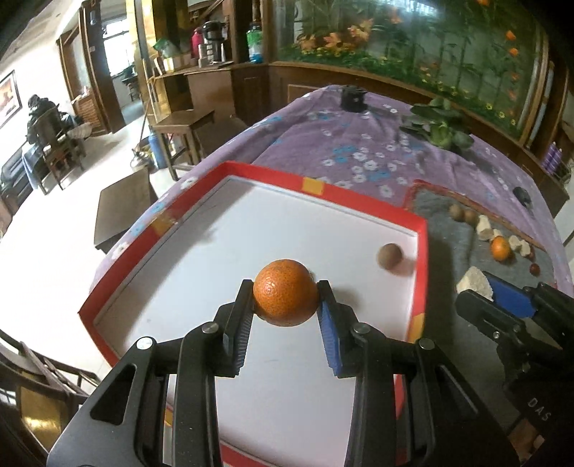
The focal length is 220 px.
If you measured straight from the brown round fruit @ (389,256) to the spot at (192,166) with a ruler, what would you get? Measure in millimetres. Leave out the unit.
1633
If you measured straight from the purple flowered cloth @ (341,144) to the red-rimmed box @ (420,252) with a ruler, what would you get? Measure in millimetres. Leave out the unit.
251
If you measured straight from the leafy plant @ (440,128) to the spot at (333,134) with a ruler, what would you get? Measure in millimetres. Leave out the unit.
250
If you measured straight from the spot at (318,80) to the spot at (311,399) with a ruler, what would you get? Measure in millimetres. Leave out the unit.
1475
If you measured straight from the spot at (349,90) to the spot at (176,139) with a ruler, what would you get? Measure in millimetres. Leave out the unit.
1650
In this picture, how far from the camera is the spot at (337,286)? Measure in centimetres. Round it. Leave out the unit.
18
